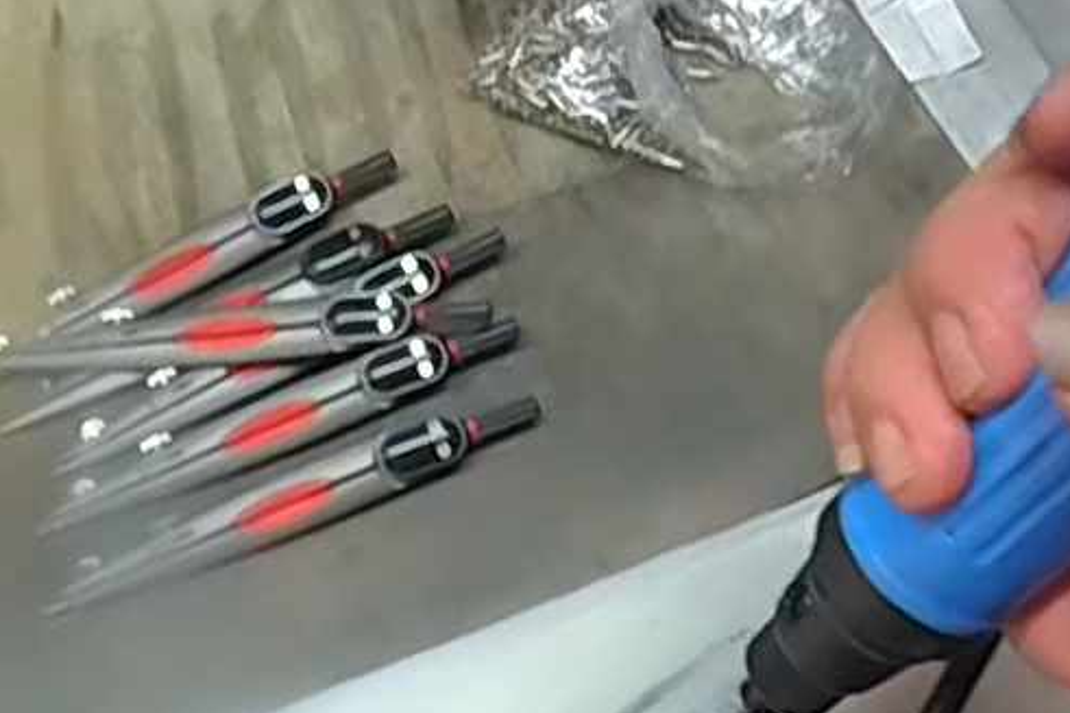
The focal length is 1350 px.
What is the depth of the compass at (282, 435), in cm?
35.2
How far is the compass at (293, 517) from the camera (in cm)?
34.4
